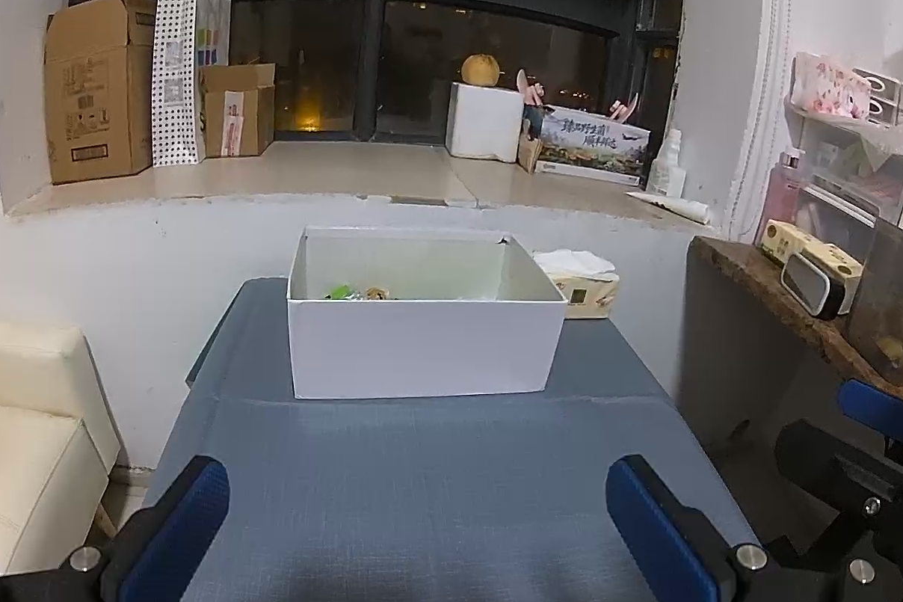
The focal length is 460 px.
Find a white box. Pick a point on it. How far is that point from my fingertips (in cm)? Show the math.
Where the fingertips would meet: pixel (420, 445), depth ≈ 13.1 cm
White box: pixel (472, 315), depth ≈ 45.0 cm
Ahead = object depth - fingertip depth = 45.0 - 13.1 = 31.9 cm
Right of the fingertips ≈ 5.1 cm
Down from the fingertips ≈ -4.4 cm
Distance = √(ahead² + right² + down²) = √(31.9² + 5.1² + (-4.4)²) = 32.6 cm
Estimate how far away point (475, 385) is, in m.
0.502
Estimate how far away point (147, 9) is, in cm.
65.5
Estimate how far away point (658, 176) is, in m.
0.945
